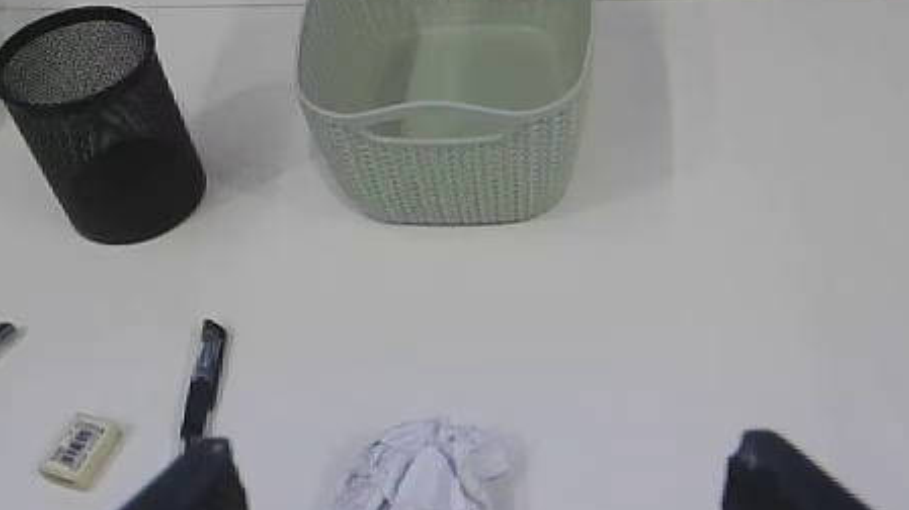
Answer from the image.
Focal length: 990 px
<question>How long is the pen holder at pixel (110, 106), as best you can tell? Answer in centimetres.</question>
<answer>Around 12.8 cm.</answer>
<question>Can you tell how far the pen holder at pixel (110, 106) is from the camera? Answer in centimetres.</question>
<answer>Around 49.4 cm.</answer>
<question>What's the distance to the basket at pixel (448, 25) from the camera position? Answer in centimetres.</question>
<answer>Around 65.7 cm.</answer>
